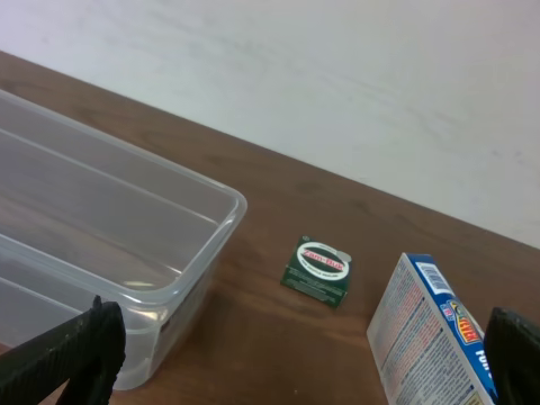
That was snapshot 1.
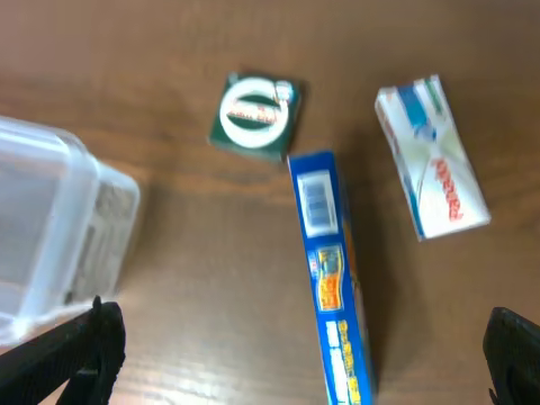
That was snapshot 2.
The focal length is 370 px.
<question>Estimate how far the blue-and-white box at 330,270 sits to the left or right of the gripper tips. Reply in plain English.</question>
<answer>I'd say 1.4 cm right.</answer>
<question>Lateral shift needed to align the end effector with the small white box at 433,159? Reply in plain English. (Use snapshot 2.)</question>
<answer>Should be 9.7 cm right.</answer>
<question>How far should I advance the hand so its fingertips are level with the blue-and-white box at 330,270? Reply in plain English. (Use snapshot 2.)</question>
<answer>9.5 cm in the pointing direction.</answer>
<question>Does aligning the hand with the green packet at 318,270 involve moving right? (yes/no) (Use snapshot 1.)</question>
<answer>Yes.</answer>
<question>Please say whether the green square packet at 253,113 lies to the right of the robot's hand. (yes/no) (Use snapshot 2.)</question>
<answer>No.</answer>
